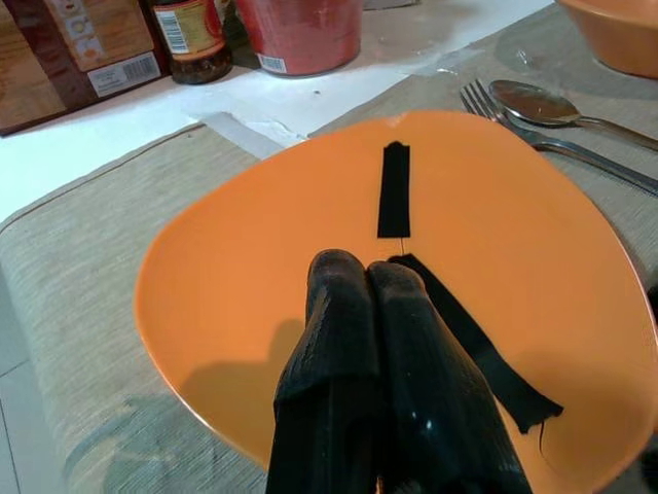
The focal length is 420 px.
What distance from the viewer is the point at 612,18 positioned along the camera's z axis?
0.887 feet

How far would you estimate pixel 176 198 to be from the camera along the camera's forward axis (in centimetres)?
28.3

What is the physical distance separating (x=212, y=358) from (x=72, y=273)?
0.408 ft

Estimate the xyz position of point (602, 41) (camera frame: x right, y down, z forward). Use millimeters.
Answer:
(199, -151, 301)

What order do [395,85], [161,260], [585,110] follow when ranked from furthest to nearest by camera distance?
[395,85] → [585,110] → [161,260]

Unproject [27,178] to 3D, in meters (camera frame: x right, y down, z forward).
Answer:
(-0.244, -0.055, 0.329)

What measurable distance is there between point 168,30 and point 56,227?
21.1 centimetres

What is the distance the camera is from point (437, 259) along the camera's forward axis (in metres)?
0.211

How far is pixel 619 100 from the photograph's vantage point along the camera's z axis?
300 millimetres

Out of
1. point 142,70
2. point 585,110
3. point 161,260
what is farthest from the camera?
point 142,70

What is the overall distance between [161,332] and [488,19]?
440 mm

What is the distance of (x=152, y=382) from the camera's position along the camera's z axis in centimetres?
18.9

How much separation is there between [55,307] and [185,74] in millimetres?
265

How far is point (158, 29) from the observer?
39.0 cm

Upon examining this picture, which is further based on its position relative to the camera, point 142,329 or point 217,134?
point 217,134

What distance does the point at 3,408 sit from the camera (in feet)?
3.336

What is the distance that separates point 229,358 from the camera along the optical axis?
184mm

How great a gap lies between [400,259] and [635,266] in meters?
0.115

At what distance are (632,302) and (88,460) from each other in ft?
0.774

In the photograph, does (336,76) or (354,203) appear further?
(336,76)

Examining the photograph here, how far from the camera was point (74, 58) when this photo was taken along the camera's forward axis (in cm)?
37.3

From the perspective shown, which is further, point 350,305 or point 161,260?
point 161,260

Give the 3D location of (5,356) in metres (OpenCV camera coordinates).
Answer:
(-0.883, 0.295, 1.115)
